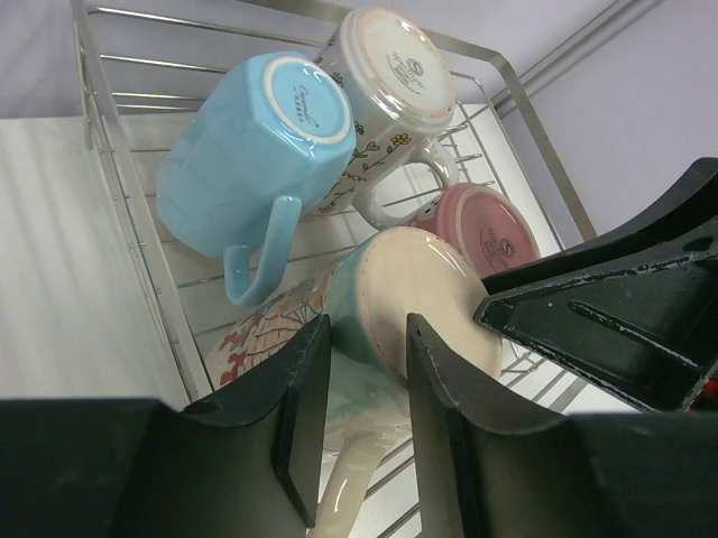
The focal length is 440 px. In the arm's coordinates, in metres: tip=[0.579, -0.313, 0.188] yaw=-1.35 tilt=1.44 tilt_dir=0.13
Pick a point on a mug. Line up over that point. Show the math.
Mug: pixel (402, 271)
Where the gripper would land: (367, 326)
Offset right in the picture ≈ 0.008 m
Offset up in the picture ≈ 0.020 m
Picture right, in the arm's axes = (cos(yaw), sin(yaw)) = (cos(-1.35), sin(-1.35)) = (0.219, -0.976)
Picture up, in the arm's axes = (-sin(yaw), cos(yaw)) = (0.976, 0.219)
Move = offset right × picture right + offset up × picture up = 0.008 × (0.219, -0.976) + 0.020 × (0.976, 0.219) = (0.021, -0.003) m
New position = tip + move = (0.579, -0.313) + (0.021, -0.003) = (0.600, -0.316) m
Distance to move = √(0.021² + (-0.003)²) = 0.021 m
Lined up before moving (within 0.02 m)? 0.021 ≥ 0.02, so no
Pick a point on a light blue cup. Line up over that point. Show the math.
Light blue cup: pixel (265, 148)
Where the gripper would land: (367, 326)
Offset right in the picture ≈ -0.038 m
Offset up in the picture ≈ 0.081 m
Picture right, in the arm's axes = (cos(yaw), sin(yaw)) = (cos(-1.35), sin(-1.35)) = (0.219, -0.976)
Picture up, in the arm's axes = (-sin(yaw), cos(yaw)) = (0.976, 0.219)
Move = offset right × picture right + offset up × picture up = -0.038 × (0.219, -0.976) + 0.081 × (0.976, 0.219) = (0.071, 0.055) m
New position = tip + move = (0.579, -0.313) + (0.071, 0.055) = (0.650, -0.258) m
Distance to move = √(0.071² + 0.055²) = 0.090 m
Lined up before moving (within 0.02 m)? 0.090 ≥ 0.02, so no
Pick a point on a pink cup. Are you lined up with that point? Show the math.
Pink cup: pixel (472, 218)
Where the gripper would land: (367, 326)
Offset right in the picture ≈ 0.080 m
Offset up in the picture ≈ 0.091 m
Picture right, in the arm's axes = (cos(yaw), sin(yaw)) = (cos(-1.35), sin(-1.35)) = (0.219, -0.976)
Picture up, in the arm's axes = (-sin(yaw), cos(yaw)) = (0.976, 0.219)
Move = offset right × picture right + offset up × picture up = 0.080 × (0.219, -0.976) + 0.091 × (0.976, 0.219) = (0.106, -0.058) m
New position = tip + move = (0.579, -0.313) + (0.106, -0.058) = (0.685, -0.371) m
Distance to move = √(0.106² + (-0.058)²) = 0.121 m
Lined up (within 0.02 m)? 0.121 ≥ 0.02, so no
